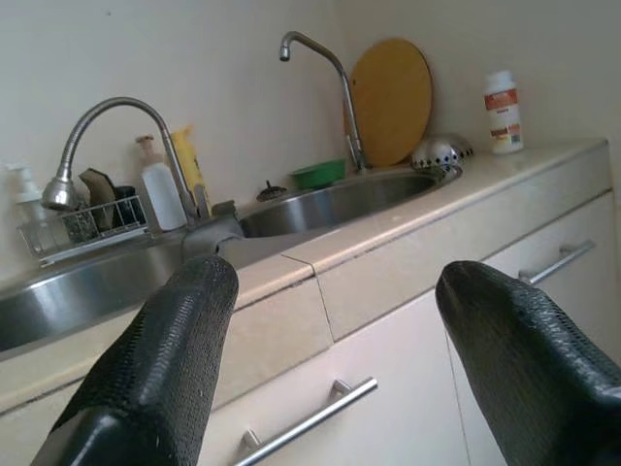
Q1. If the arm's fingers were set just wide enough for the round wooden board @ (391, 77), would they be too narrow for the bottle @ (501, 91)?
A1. no

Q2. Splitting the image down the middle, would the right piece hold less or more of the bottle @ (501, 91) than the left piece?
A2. more

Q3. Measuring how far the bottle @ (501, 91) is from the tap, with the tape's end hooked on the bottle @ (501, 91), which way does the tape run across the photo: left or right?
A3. left

